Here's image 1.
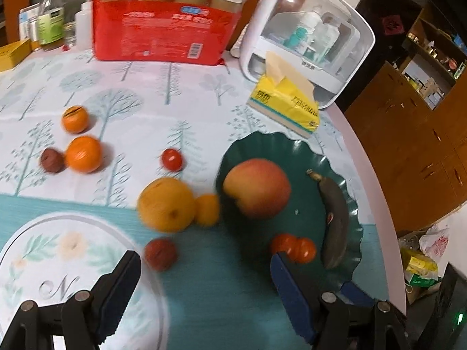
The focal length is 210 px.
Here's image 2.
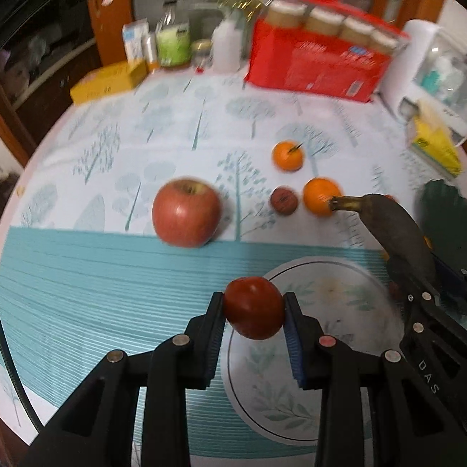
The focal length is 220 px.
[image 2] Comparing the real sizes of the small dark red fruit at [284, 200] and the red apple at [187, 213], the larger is the red apple.
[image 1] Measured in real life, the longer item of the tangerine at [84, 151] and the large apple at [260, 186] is the large apple.
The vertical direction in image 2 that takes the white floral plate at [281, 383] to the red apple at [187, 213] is up.
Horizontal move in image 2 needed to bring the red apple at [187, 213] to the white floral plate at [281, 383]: right.
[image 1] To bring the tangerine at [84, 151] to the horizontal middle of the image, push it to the right.
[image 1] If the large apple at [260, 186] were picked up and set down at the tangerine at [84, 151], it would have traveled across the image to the left.
